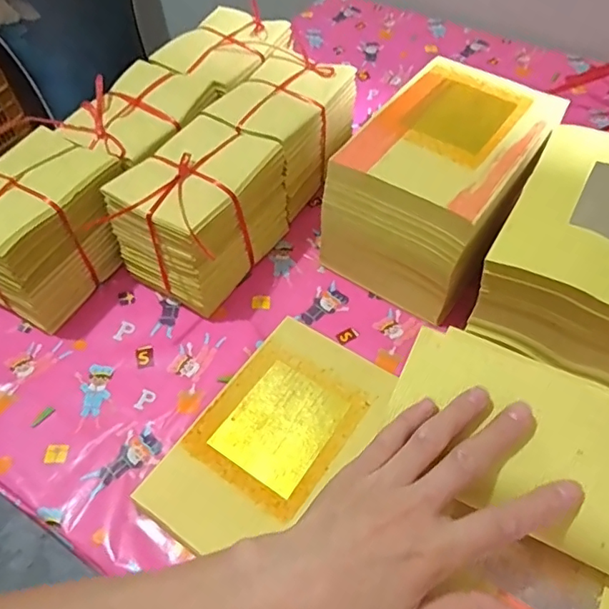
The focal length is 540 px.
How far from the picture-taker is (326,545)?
10.45 inches

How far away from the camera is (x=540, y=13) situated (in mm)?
1228

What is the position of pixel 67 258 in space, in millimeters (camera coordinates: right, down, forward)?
(-250, -49, 572)

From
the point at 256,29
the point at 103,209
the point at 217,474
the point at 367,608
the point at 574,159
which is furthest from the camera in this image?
the point at 256,29

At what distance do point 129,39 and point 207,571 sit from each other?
1.30m

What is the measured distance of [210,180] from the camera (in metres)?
0.57

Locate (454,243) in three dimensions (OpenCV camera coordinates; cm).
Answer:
(14.0, -5.7, 50.3)

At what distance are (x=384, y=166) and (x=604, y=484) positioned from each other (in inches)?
13.05

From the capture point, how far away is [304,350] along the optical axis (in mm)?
549

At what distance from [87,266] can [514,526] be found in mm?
503

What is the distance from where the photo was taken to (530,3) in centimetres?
121.4

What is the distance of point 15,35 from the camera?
3.537ft

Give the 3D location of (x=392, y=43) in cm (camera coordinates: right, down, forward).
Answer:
(15.2, -44.9, 93.3)

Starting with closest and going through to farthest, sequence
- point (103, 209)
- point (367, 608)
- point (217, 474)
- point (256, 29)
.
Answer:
point (367, 608)
point (217, 474)
point (103, 209)
point (256, 29)

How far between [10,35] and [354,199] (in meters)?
0.94

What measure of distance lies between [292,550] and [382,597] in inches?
1.85

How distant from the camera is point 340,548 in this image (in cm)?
26.5

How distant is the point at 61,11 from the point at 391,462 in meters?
1.20

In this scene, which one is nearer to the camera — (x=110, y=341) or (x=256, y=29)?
(x=110, y=341)

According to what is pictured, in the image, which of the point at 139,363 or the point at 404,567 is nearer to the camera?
the point at 404,567

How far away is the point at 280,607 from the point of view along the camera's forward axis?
249mm

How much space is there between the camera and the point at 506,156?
52.8cm

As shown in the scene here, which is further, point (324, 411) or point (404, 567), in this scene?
point (324, 411)
